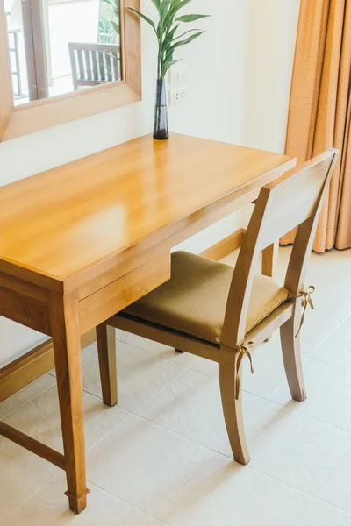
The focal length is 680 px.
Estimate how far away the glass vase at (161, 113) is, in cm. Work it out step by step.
Edge pixels: (160, 78), (160, 140)
Physical span ≈ 20.6 cm
Span in the image = 140 - 78 = 62 px
Depth = focal length · physical span / span in the image = 680 · 20.6 / 62 = 225.9 cm
